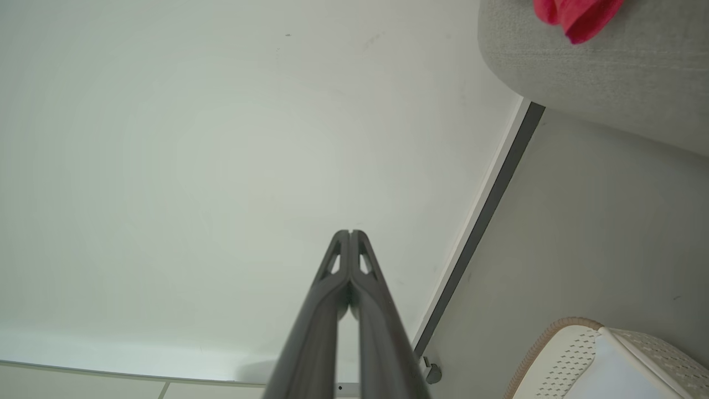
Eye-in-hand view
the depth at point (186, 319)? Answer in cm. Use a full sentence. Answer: The image puts point (186, 319) at a depth of 91.0 cm.
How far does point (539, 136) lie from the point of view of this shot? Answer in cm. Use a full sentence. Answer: Looking through the camera, point (539, 136) is about 63.0 cm away.
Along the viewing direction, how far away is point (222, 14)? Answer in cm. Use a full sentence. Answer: The distance from the camera to point (222, 14) is 49.2 cm.
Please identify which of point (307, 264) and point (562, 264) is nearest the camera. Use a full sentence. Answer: From the camera's viewpoint, the closer of point (307, 264) and point (562, 264) is point (562, 264).
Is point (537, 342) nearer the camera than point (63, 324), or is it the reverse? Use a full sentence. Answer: When point (537, 342) and point (63, 324) are compared by distance to the camera, the closer is point (537, 342).
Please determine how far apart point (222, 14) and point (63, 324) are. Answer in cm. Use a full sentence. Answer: The estimated distance from point (63, 324) to point (222, 14) is 114.3 cm.
